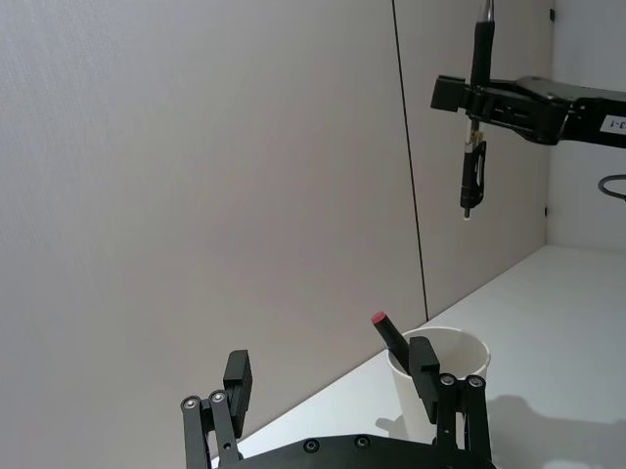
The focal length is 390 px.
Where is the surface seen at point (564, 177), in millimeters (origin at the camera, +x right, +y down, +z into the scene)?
(493, -101, 752)

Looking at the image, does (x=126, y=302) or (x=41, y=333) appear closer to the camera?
(x=41, y=333)

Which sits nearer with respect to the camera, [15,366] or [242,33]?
[15,366]

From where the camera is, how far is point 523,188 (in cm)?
73.8

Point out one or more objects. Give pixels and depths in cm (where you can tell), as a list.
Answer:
- cup (445, 365)
- held pen (473, 172): 28.8 cm

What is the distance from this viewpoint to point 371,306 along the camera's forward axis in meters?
0.530

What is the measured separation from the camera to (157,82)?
337 mm

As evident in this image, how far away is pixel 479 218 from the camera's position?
2.177 ft

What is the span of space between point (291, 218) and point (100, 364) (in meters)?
0.233

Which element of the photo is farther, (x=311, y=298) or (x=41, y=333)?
(x=311, y=298)

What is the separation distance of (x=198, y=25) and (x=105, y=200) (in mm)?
179

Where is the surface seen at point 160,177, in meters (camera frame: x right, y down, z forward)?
(-0.139, -0.047, 0.348)

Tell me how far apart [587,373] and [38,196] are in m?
0.590

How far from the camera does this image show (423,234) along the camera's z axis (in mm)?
577

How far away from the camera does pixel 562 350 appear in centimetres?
49.6

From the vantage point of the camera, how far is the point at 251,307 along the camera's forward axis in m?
0.420

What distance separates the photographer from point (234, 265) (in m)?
0.402

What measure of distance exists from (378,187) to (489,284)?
34.2 cm
